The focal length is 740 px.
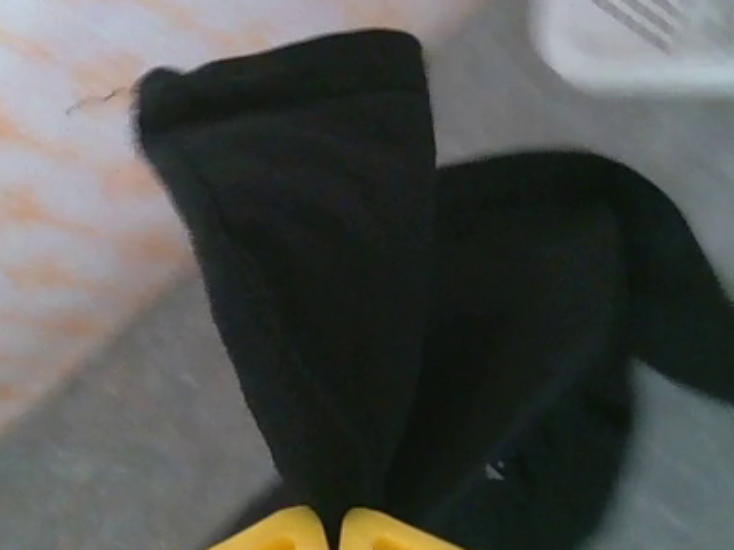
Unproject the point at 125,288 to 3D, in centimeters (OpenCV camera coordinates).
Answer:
(-23.0, 1.3, 69.6)

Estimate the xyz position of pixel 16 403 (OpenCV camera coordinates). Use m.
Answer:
(-0.388, 0.142, 0.800)

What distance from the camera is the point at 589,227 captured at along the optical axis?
0.389m

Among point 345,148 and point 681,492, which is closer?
point 345,148

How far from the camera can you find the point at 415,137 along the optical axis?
17.8 centimetres

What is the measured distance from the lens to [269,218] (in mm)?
165

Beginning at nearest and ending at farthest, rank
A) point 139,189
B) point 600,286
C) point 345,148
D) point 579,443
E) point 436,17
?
point 345,148 < point 600,286 < point 579,443 < point 436,17 < point 139,189

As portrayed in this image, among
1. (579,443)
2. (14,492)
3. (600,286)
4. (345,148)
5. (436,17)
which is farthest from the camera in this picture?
(14,492)

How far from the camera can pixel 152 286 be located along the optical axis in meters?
0.687

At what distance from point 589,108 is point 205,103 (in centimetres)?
32.8

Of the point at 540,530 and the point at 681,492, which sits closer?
the point at 681,492

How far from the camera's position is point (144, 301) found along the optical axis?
0.694 meters

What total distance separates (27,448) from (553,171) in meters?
0.637

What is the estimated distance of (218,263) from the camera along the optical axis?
14.3cm

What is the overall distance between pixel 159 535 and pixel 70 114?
1.153 ft

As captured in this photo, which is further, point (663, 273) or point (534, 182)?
point (534, 182)

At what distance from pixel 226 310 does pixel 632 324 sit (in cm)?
30.9

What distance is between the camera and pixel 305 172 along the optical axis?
6.69 inches

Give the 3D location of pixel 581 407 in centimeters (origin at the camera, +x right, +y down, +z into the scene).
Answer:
(11.5, 7.1, 40.0)

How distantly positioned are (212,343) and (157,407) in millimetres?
86

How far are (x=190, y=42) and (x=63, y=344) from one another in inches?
15.44

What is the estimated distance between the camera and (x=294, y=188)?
0.553 ft

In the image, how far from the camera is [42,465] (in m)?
0.751
